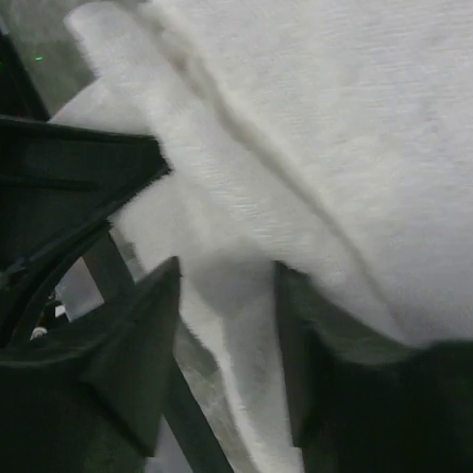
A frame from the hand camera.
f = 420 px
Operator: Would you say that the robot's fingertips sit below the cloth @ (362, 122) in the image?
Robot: Yes.
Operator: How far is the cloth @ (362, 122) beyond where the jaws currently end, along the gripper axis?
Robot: About 0.6 centimetres.
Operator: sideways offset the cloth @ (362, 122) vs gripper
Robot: 3.6 centimetres right, approximately.
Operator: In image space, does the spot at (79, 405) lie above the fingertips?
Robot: No.
